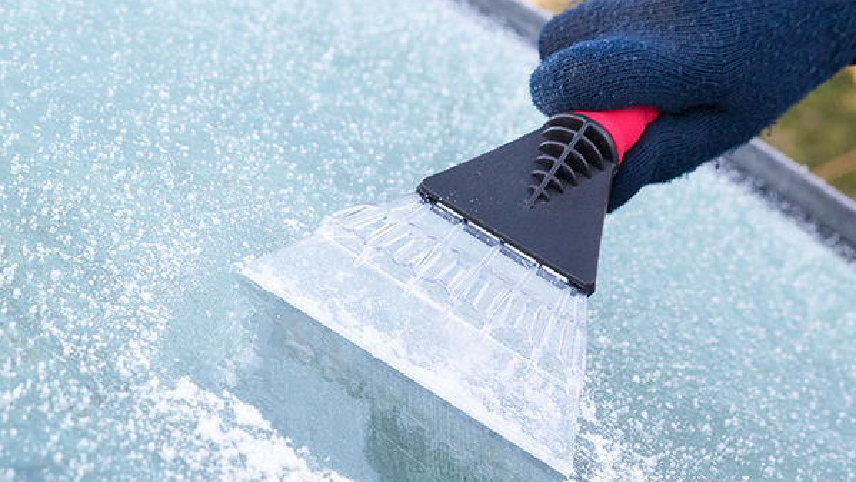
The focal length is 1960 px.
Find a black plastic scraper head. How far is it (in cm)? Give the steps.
Pixel: (539, 193)
Endpoints: (423, 180), (608, 202)
Span in the image = √((608 - 423)² + (202 - 180)²) = 186 px
Real span ≈ 4.9 cm
Distance from the camera = focal length · real span / span in the image = 1960 · 4.9 / 186 = 51.6 cm
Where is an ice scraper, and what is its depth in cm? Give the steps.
Pixel: (476, 276)
Endpoints: (353, 342), (653, 116)
Span in the image = √((653 - 353)² + (342 - 116)²) = 376 px
Real span ≈ 9.6 cm
Distance from the camera = focal length · real span / span in the image = 1960 · 9.6 / 376 = 50.0 cm
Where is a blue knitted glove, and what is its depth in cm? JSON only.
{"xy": [732, 17], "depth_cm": 54.7}
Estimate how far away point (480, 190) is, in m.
0.513
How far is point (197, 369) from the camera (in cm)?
45.3
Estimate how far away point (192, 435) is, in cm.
43.7
